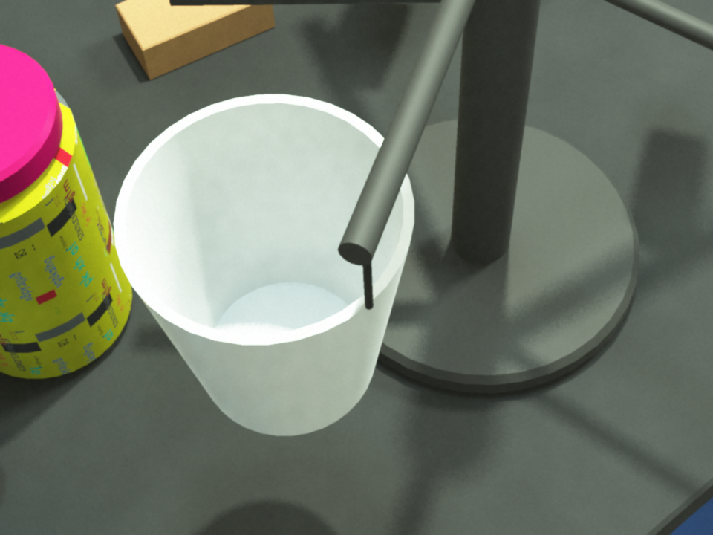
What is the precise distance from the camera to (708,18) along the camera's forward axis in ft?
2.15

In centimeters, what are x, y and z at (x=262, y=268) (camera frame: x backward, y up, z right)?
(-43.7, 0.0, -3.2)

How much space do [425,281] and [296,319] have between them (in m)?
0.14

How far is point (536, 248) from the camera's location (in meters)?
0.57

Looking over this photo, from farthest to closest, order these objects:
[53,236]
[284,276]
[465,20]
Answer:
[53,236] → [284,276] → [465,20]

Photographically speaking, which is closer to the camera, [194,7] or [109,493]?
[109,493]

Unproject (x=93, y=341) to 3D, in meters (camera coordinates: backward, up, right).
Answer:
(-0.546, -0.031, -0.112)

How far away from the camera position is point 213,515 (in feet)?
1.72

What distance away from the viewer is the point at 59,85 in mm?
645

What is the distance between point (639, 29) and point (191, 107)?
0.754 feet

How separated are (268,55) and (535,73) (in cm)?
13.5

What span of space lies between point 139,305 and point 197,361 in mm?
214

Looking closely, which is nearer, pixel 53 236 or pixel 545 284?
pixel 53 236

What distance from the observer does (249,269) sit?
43.5 centimetres

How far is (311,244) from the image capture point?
16.81 inches

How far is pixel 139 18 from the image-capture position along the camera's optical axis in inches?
25.02

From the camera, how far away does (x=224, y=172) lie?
0.40 m

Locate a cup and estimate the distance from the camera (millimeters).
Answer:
(264, 255), 432 millimeters
